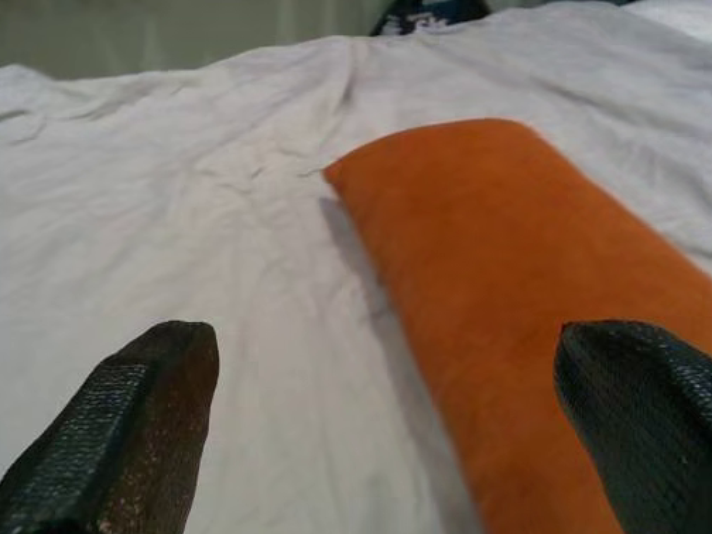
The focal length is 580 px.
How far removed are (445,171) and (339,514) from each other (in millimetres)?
292

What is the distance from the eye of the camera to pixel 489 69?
965mm

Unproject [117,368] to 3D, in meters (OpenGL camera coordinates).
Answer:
(-0.032, -0.014, -0.077)

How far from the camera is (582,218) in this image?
0.424 m

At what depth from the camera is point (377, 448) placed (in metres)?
0.389

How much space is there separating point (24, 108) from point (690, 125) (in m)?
0.951

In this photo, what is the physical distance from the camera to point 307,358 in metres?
0.460

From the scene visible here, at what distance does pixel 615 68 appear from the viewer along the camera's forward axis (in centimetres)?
94.9

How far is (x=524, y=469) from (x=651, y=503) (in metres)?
0.227

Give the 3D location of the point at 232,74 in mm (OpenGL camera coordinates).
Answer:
(-205, 318, -958)

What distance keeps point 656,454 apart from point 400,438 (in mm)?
337

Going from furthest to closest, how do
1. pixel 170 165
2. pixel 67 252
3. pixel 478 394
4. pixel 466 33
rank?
pixel 466 33, pixel 170 165, pixel 67 252, pixel 478 394

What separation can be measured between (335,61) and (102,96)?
1.251 feet

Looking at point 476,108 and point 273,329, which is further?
point 476,108

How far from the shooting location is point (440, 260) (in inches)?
16.39

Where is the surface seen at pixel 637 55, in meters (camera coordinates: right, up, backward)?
(0.476, 0.356, -0.981)

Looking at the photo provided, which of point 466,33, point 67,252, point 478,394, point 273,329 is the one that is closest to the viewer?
point 478,394

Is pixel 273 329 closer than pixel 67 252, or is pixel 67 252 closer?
pixel 273 329

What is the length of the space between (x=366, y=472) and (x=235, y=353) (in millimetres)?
154

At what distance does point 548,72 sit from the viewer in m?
0.944

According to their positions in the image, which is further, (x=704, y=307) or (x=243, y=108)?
(x=243, y=108)

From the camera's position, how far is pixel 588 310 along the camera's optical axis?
13.51 inches

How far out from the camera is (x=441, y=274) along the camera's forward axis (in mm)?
407
